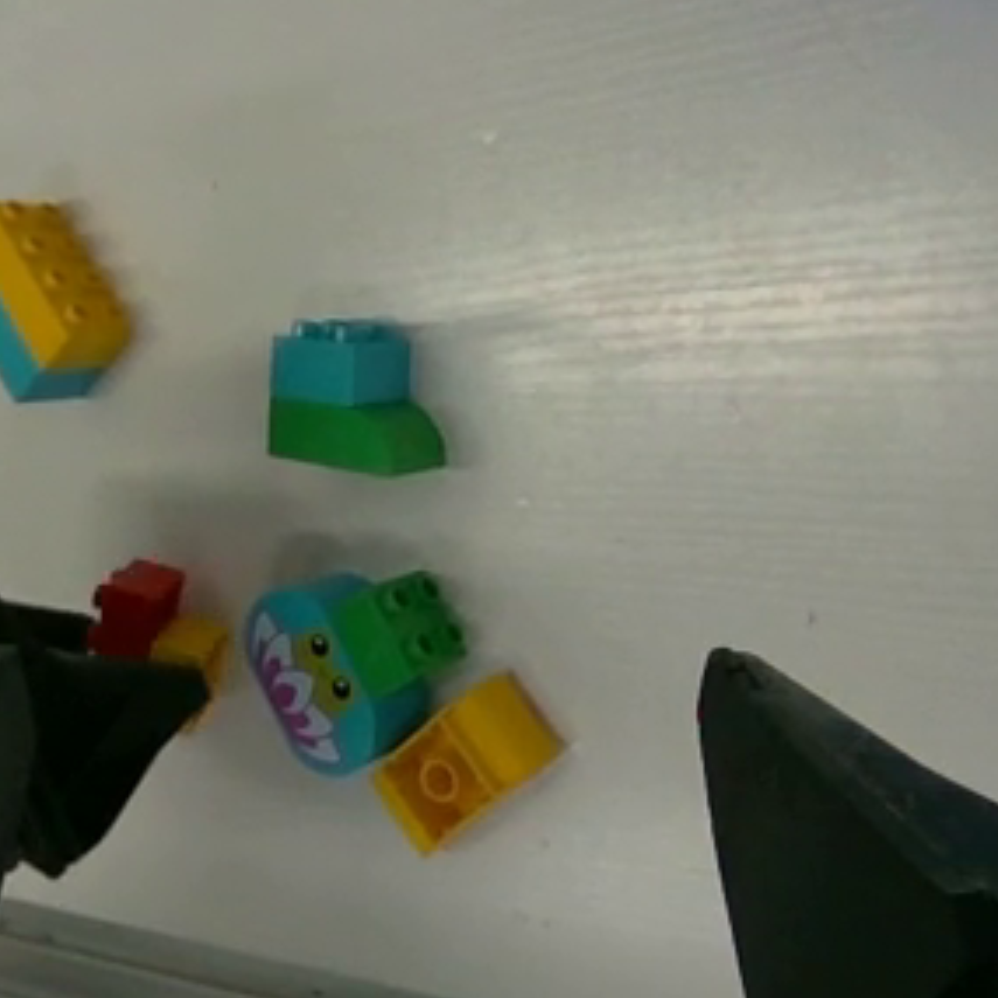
Q1. Exchanging the small green brick at (400, 635) with the yellow brick at (75, 323), does the small green brick at (400, 635) travel toward the image's left or right side?
(a) right
(b) left
A1. b

Q2. Which half of a mirrored copy of this photo contains the yellow brick at (75, 323), left or right?
(a) right
(b) left
A2. a

